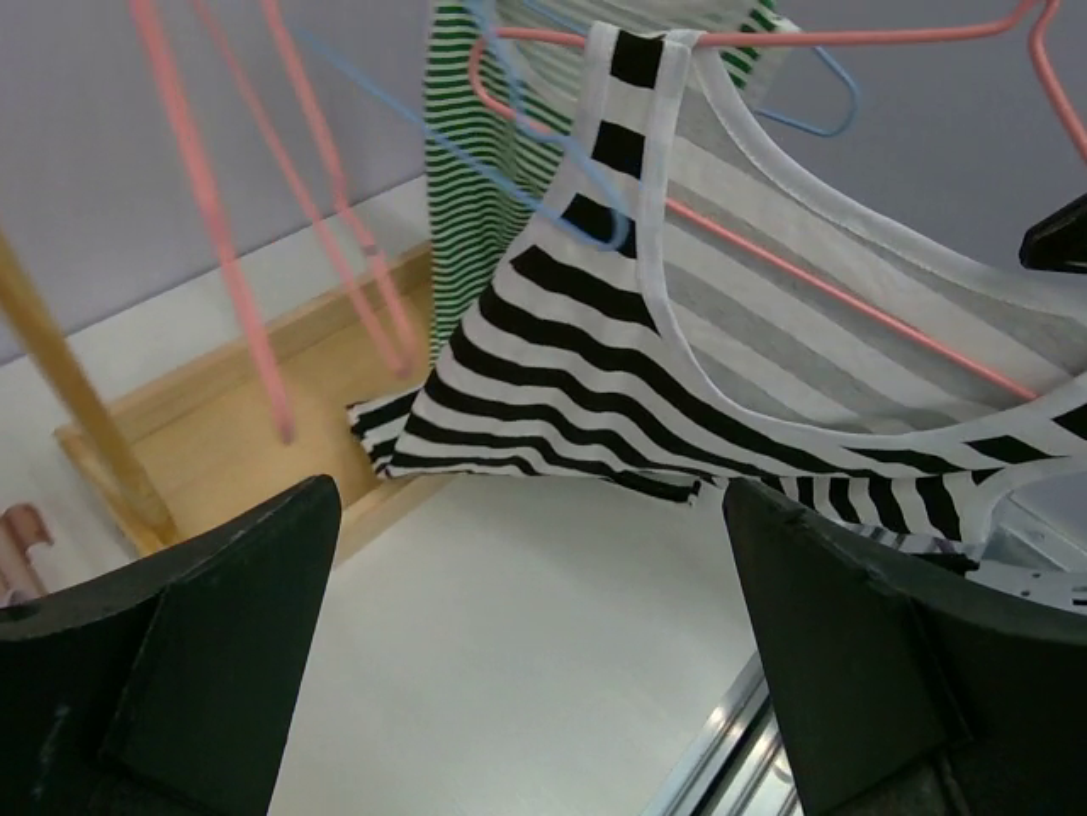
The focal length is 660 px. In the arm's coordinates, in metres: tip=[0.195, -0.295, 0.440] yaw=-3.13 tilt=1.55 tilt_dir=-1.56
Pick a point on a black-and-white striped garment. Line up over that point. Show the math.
Black-and-white striped garment: pixel (568, 374)
Spot straight below the gripper: (451, 808)
Offset right in the image ≈ 0.043 m
Offset up in the image ≈ 0.210 m
Image right, in the arm's axes = (cos(yaw), sin(yaw)) = (cos(-3.13), sin(-3.13)) = (-1.000, -0.012)
Image up, in the arm's axes = (-sin(yaw), cos(yaw)) = (0.012, -1.000)
Move = offset right × image right + offset up × image up = 0.043 × (-1.000, -0.012) + 0.210 × (0.012, -1.000) = (-0.040, -0.211) m
Goal = tip + move = (0.195, -0.295) + (-0.040, -0.211) = (0.155, -0.506) m
Distance to move = √((-0.040)² + (-0.211)²) = 0.215 m
Already lined up (within 0.02 m)? 0.215 ≥ 0.02, so no
